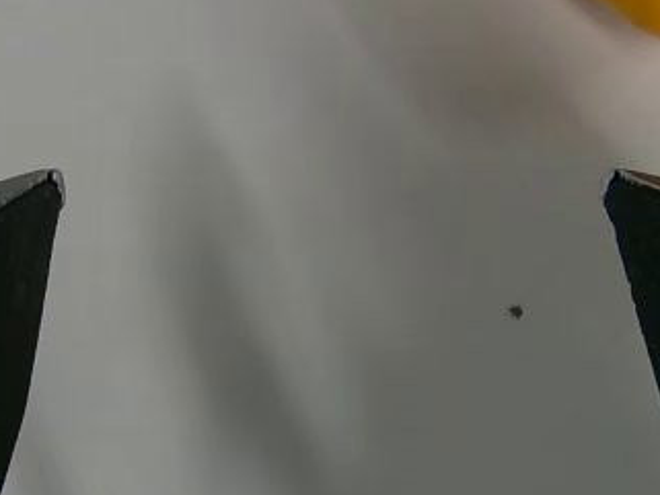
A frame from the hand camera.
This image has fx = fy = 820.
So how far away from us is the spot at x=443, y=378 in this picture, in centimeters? 15.4cm.
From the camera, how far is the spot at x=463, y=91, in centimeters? 16.5cm.
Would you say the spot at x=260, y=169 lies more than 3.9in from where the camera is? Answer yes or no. Yes.
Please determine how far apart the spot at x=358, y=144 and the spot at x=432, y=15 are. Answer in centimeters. 3.2cm.
